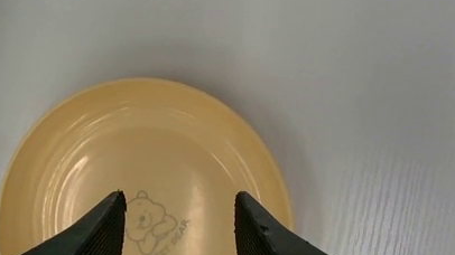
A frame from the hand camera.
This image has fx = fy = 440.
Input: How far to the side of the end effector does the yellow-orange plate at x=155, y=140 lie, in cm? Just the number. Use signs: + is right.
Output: -1.8
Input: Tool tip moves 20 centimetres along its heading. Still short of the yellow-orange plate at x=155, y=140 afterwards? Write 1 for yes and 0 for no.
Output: 0
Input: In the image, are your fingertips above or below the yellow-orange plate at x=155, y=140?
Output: below
